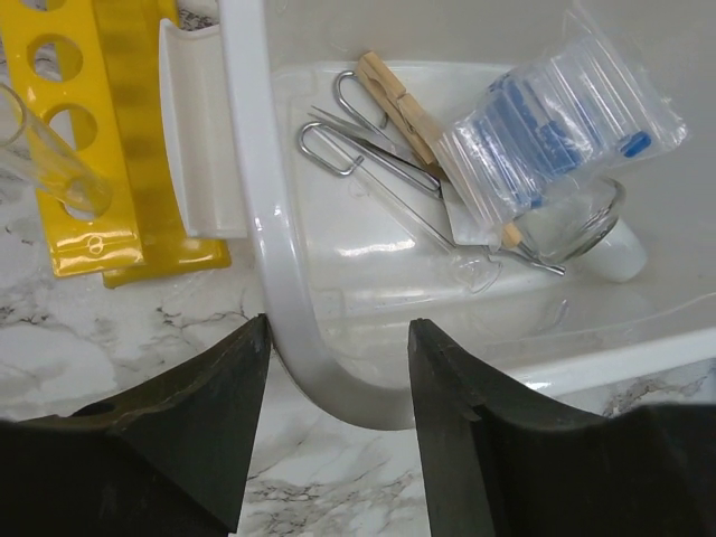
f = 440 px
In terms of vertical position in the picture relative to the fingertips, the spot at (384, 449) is further down.
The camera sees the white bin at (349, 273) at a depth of 322 millimeters.
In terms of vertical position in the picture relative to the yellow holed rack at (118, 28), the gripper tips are further down.
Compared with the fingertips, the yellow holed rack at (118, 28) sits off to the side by 145 millimeters to the left.
